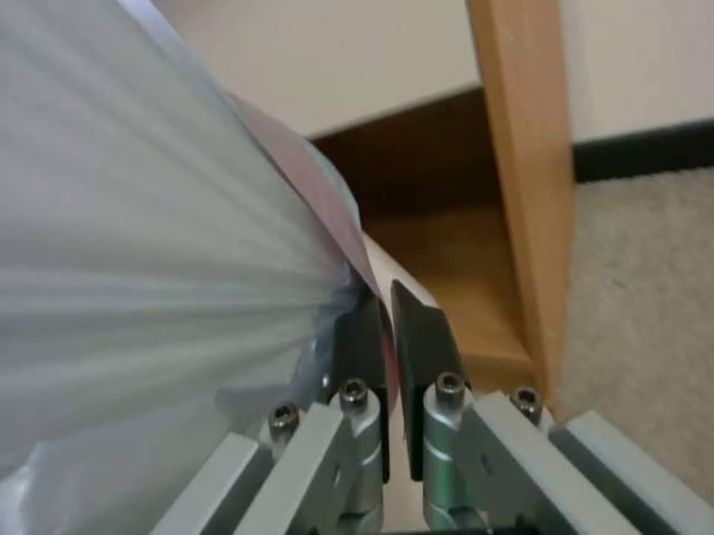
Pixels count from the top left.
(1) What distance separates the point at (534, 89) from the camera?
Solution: 36.3 centimeters
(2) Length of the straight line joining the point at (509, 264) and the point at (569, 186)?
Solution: 15.0 centimeters
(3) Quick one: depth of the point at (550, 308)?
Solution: 38.2 centimeters
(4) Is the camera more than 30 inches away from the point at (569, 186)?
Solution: nope
